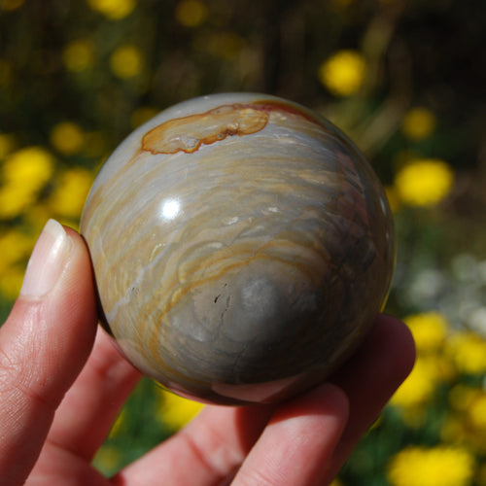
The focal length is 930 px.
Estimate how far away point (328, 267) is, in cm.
18.1
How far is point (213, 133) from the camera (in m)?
0.187
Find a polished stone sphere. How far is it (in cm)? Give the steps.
Position in the image: (238, 248)
Endpoints: (189, 102), (288, 397)
Size in the image = sqrt((288 - 189)^2 + (397 - 102)^2) = 311 px
Physical size: about 6.1 cm
Depth = focal length * physical size / size in the image = 930 * 6.1 / 311 = 18.2 cm
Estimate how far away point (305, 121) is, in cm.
19.4
